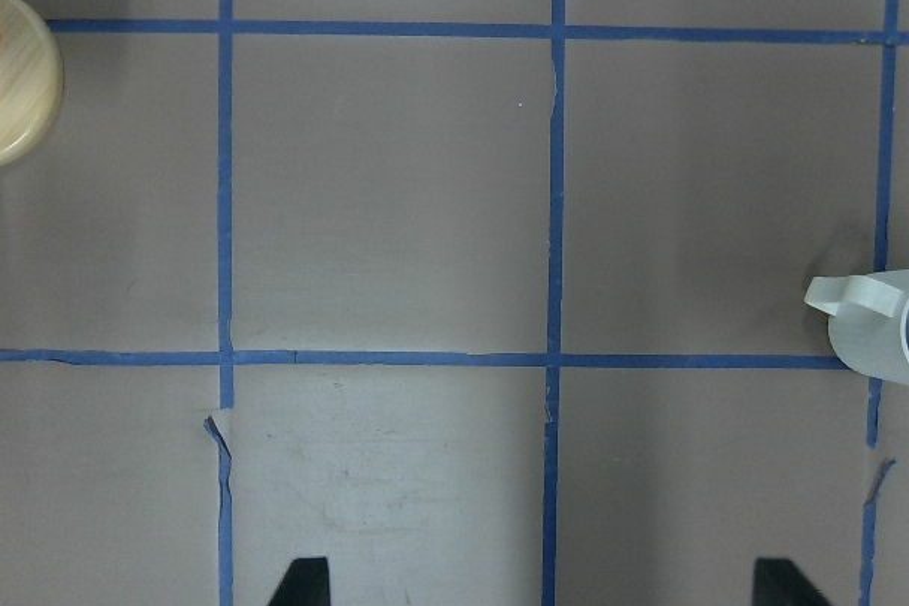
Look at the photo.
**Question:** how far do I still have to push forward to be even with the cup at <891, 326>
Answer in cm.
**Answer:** 27.0 centimeters.

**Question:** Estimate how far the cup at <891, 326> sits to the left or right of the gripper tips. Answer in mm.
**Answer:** Right: 236 millimeters.

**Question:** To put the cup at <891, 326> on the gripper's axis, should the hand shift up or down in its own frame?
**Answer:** Up.

